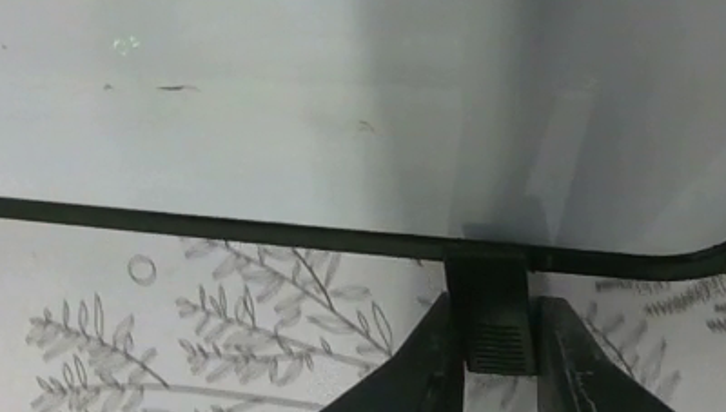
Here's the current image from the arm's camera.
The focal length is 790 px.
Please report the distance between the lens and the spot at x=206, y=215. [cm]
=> Approximately 14.1 cm
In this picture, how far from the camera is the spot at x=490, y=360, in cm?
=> Approximately 13.8 cm
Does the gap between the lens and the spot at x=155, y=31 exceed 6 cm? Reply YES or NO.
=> YES
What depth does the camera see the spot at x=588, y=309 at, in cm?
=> Approximately 14.7 cm
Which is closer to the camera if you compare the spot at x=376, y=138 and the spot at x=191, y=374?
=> The spot at x=376, y=138
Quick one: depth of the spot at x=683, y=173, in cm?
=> Approximately 10.1 cm
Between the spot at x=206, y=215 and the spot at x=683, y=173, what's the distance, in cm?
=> Approximately 8.0 cm
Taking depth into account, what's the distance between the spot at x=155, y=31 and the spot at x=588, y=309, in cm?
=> Approximately 9.0 cm
